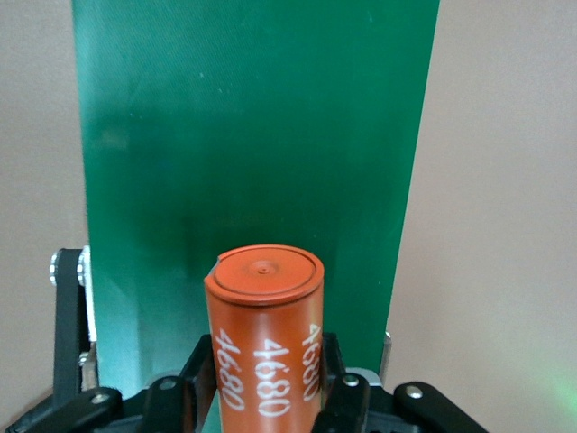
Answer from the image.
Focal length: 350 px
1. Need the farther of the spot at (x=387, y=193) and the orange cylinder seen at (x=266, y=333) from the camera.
the spot at (x=387, y=193)
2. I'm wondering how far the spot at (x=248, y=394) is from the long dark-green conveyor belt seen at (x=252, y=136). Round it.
around 0.10 metres
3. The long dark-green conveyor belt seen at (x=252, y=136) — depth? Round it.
around 0.15 metres
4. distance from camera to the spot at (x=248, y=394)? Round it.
around 0.12 metres
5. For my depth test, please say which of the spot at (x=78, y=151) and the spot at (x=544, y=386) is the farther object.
the spot at (x=544, y=386)
